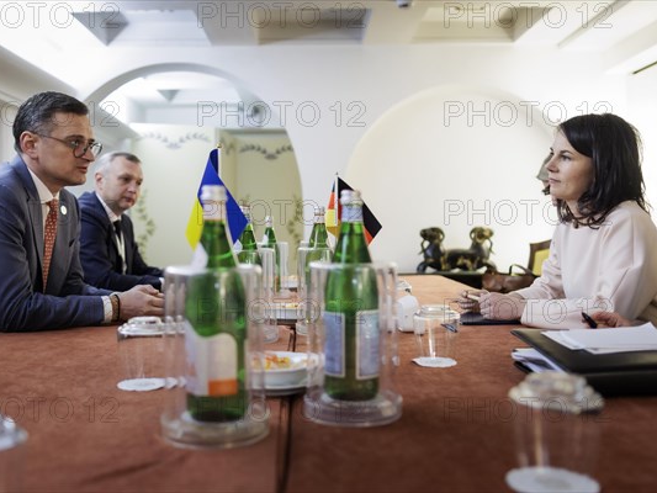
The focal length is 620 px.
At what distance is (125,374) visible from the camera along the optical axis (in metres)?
1.19

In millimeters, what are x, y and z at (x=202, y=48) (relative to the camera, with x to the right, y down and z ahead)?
(-1109, -1745, 5447)

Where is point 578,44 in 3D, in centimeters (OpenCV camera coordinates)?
(220, -177, 548)

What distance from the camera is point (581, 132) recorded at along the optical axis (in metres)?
2.07

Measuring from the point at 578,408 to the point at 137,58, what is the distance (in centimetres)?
552

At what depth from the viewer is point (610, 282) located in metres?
1.81

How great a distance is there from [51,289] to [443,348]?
1424mm

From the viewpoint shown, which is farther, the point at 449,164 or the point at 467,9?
the point at 449,164

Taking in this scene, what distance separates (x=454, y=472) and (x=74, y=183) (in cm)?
193

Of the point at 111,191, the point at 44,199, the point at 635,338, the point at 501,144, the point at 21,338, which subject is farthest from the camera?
the point at 501,144

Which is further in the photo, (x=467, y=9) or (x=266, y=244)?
(x=467, y=9)

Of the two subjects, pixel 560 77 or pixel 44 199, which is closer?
pixel 44 199

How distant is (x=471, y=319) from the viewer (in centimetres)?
182

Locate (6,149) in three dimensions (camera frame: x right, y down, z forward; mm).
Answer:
(-2706, -814, 5166)

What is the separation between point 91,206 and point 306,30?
293 centimetres

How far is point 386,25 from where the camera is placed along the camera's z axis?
502 cm

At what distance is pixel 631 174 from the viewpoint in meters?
2.00

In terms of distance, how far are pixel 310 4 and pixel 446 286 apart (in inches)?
103

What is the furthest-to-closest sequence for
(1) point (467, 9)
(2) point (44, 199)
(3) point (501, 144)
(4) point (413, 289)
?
(3) point (501, 144)
(1) point (467, 9)
(4) point (413, 289)
(2) point (44, 199)

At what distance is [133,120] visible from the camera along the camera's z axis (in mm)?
8704

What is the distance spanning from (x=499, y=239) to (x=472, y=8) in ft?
7.26

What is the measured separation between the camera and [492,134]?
6.06 meters

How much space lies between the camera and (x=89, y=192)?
11.6 feet
